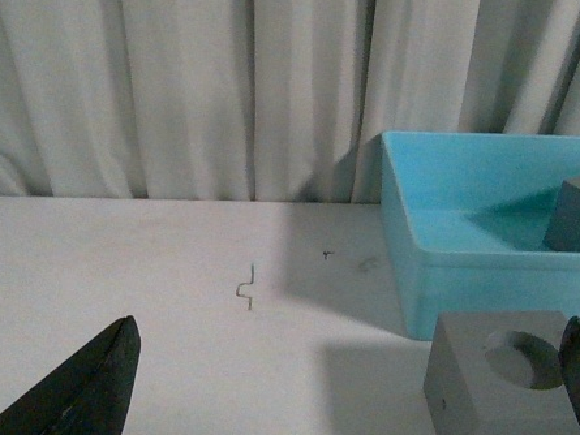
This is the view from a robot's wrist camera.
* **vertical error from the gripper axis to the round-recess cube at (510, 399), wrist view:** Down 17.8 centimetres.
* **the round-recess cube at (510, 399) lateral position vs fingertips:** Right 12.0 centimetres.
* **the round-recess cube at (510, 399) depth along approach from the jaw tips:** 13.1 centimetres.
